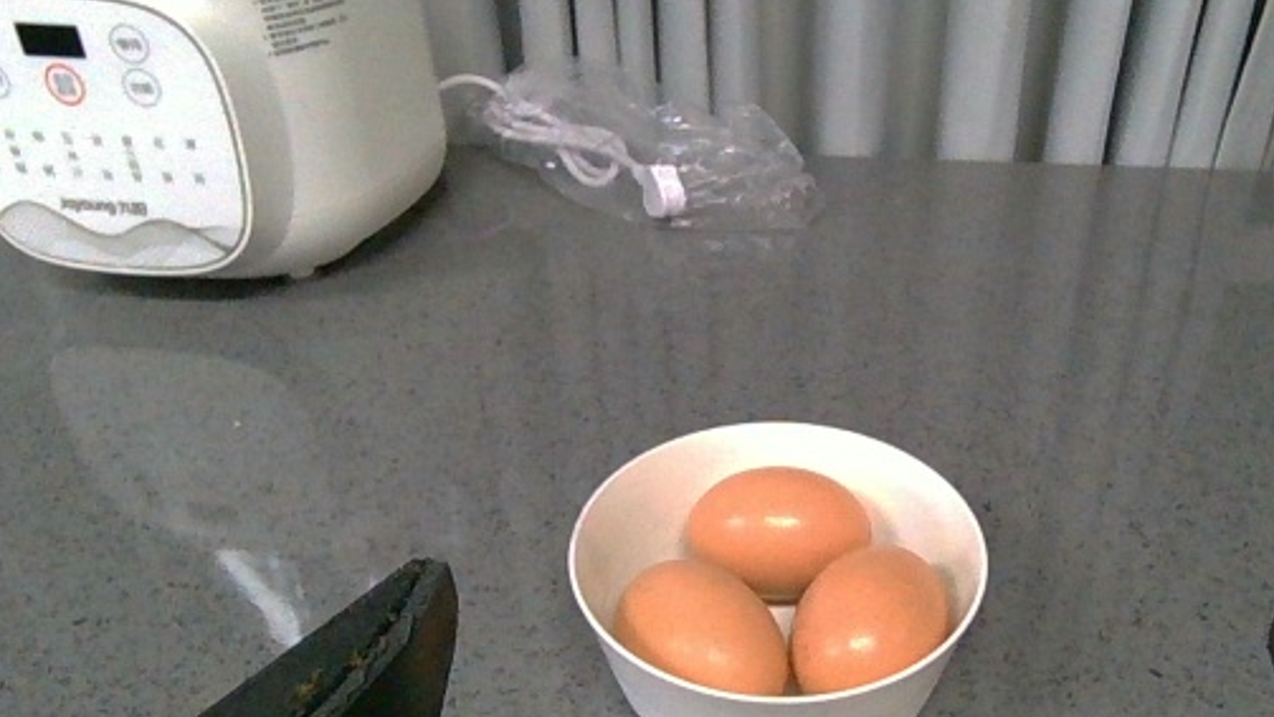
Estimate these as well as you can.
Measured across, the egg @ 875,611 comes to 1.7 inches.
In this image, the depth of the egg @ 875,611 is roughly 10.5 inches.
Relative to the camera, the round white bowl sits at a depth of 12.5 inches.
